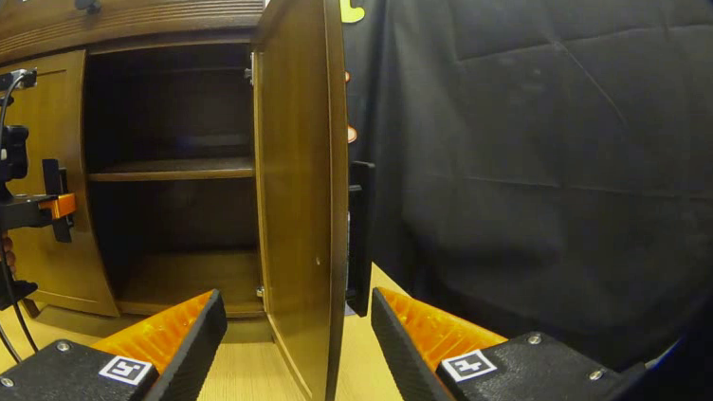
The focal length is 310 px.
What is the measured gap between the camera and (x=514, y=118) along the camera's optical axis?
2.093 feet

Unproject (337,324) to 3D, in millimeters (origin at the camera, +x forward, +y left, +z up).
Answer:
(197, 9, -99)

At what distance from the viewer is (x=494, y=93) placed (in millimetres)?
672

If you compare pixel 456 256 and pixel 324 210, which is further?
pixel 456 256

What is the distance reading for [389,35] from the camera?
3.373 feet

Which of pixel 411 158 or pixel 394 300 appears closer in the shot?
pixel 394 300

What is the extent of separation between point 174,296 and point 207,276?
0.116m

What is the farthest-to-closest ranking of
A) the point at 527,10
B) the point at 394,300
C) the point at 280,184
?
the point at 527,10
the point at 280,184
the point at 394,300

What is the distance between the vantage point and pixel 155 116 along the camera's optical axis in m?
0.611

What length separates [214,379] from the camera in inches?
15.98

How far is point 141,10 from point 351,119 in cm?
89.5

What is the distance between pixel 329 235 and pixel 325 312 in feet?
0.227

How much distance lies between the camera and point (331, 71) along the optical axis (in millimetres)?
150

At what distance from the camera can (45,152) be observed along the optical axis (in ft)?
0.895

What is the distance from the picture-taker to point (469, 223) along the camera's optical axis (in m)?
0.777

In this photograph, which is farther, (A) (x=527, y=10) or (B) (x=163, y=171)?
(A) (x=527, y=10)

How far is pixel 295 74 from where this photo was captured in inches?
8.17

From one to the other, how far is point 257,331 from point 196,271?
22.4 centimetres

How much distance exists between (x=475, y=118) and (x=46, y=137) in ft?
3.031

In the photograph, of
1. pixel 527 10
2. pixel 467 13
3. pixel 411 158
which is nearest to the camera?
pixel 527 10

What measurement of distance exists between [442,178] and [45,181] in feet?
2.962

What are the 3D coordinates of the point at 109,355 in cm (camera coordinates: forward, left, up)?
(6.2, 7.3, -6.3)

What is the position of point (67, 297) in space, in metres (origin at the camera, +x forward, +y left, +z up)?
(0.341, 0.501, -0.237)
